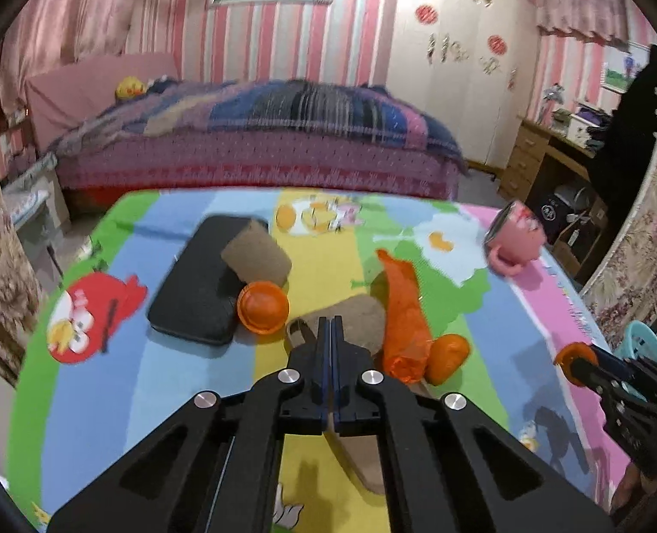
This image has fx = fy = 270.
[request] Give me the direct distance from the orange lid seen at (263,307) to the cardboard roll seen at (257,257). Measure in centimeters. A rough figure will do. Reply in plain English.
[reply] The direct distance between the orange lid seen at (263,307) and the cardboard roll seen at (257,257) works out to 4 cm.
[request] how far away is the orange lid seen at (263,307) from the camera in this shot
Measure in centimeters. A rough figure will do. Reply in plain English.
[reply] From the viewpoint of this photo, the orange lid seen at (263,307) is 20 cm away.
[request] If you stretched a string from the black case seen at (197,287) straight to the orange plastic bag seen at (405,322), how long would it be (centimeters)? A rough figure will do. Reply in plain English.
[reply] distance from the black case seen at (197,287) to the orange plastic bag seen at (405,322) is roughly 17 cm
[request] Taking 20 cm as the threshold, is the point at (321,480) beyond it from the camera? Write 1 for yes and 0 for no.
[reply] 0
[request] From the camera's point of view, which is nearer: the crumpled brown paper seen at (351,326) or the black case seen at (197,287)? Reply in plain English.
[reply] In the depth comparison of the crumpled brown paper seen at (351,326) and the black case seen at (197,287), the closer one is the crumpled brown paper.
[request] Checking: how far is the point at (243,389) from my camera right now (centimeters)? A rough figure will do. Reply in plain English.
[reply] The point at (243,389) has a depth from the camera of 17 cm.
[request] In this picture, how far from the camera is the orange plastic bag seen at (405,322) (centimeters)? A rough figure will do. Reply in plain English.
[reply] The distance between the camera and the orange plastic bag seen at (405,322) comes out to 17 cm.
